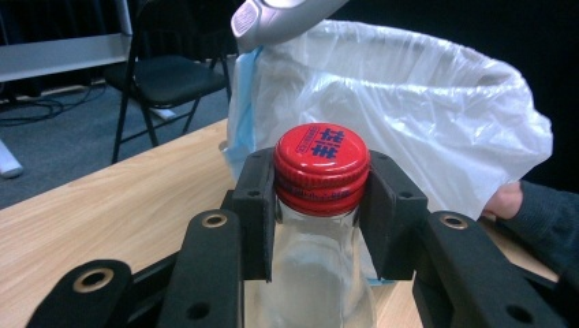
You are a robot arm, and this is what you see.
Q1. What distance separates the spot at x=541, y=208 from the camera?
A1. 37.1 cm.

Q2. Could you figure out which of the red cap and the spot at x=387, y=313 is farther away? It may not be in the frame, in which case answer "not visible".
A2. The spot at x=387, y=313.

